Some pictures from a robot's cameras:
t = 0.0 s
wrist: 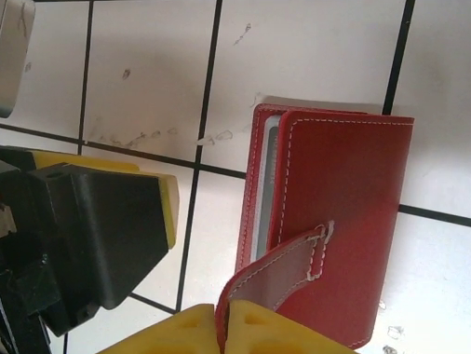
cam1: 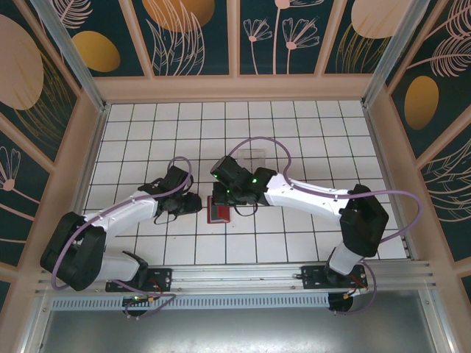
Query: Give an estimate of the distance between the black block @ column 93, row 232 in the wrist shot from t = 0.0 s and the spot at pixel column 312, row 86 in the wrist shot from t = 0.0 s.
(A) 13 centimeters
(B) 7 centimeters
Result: A
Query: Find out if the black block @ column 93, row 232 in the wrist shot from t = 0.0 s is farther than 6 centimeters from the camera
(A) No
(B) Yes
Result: B
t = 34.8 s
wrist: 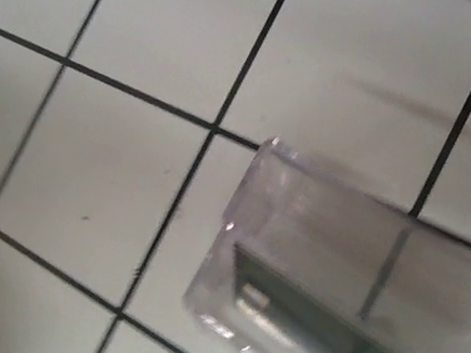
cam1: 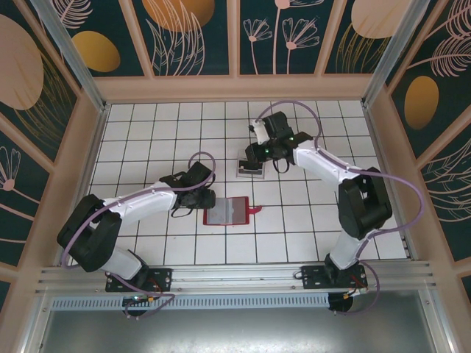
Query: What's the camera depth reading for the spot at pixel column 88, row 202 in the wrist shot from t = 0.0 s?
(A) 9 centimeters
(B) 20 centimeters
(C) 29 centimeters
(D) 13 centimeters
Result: D
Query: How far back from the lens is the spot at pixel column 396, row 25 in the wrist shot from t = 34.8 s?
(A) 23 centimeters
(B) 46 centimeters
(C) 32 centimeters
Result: A
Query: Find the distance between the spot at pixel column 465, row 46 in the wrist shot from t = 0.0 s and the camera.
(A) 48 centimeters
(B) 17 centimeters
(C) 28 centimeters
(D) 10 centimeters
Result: B
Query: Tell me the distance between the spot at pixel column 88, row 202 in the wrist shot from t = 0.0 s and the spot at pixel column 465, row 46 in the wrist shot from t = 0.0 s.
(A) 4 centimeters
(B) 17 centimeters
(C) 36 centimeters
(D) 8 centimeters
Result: B
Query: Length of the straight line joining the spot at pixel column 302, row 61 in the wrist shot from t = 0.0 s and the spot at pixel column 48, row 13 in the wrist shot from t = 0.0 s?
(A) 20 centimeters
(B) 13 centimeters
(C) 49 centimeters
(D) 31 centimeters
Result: A
